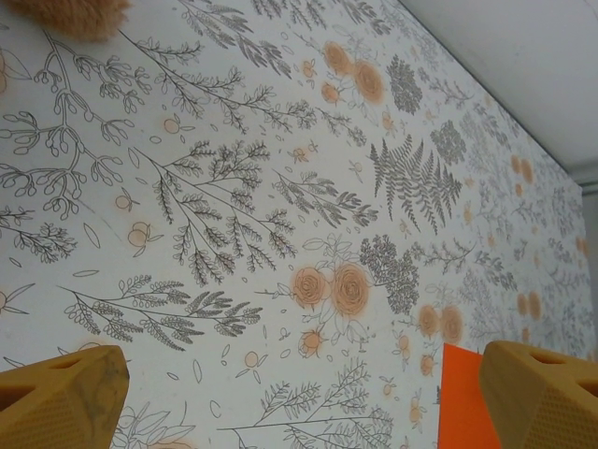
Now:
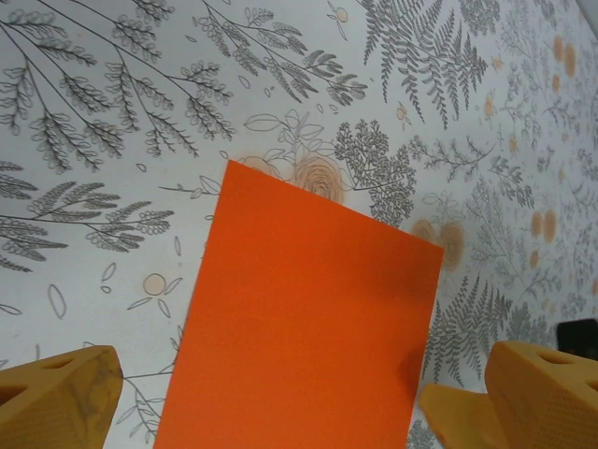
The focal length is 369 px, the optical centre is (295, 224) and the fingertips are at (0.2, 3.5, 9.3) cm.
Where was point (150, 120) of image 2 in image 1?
[249, 249]
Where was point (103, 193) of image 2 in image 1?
[223, 297]
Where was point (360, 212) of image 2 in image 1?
[380, 302]
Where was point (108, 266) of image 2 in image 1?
[225, 346]
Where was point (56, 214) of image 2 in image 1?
[199, 313]
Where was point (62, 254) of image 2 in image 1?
[201, 339]
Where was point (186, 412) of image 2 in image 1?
out of view
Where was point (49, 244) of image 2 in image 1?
[194, 332]
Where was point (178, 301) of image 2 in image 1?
[265, 372]
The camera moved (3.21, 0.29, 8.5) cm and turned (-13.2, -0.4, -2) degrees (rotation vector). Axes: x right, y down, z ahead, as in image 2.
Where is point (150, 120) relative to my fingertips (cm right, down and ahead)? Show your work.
In image 1: (249, 249)
Lens distortion: small
Corrected for the turn = (249, 249) rotated by (13.2, 0.4, 2) degrees = (252, 162)
Shift in x = 252 - 150 = 102 px
Pixels from centre = 252 - 295 = -43 px
Depth = (focal length * move right - pixels from centre * move ahead) / shift = (369 * 3.21 - (-43) * 8.5) / 102 = (1184.49 - (-365.5)) / 102 = 1549.99 / 102 = 15.2 cm
Right of the camera = (x - centre x) * depth / focal length = (150 - 295) * 15.2 / 369 = -6.0 cm
Down from the camera = (y - centre y) * depth / focal length = (120 - 224) * 15.2 / 369 = -4.3 cm
From the fingertips = (right, down, depth) - fingertips = (-6.0, -4.3, 15.2) - (0.2, 3.5, 9.3) = (-6.2, -7.8, 5.9) cm
Between the fingers? no
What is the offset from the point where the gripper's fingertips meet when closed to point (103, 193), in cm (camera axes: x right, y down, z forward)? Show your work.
In image 1: (223, 297)
Lens distortion: small
Corrected for the turn = (223, 297) rotated by (13.2, 0.4, 2) degrees = (226, 209)
Shift in x = 226 - 103 = 123 px
Pixels from centre = 226 - 295 = -69 px
Depth = (focal length * move right - pixels from centre * move ahead) / shift = (369 * 3.21 - (-69) * 8.5) / 123 = (1184.49 - (-586.5)) / 123 = 1770.99 / 123 = 14.4 cm
Right of the camera = (x - centre x) * depth / focal length = (103 - 295) * 14.4 / 369 = -7.5 cm
Down from the camera = (y - centre y) * depth / focal length = (193 - 224) * 14.4 / 369 = -1.2 cm
From the fingertips = (right, down, depth) - fingertips = (-7.5, -1.2, 14.4) - (0.2, 3.5, 9.3) = (-7.7, -4.7, 5.1) cm
Between the fingers? no
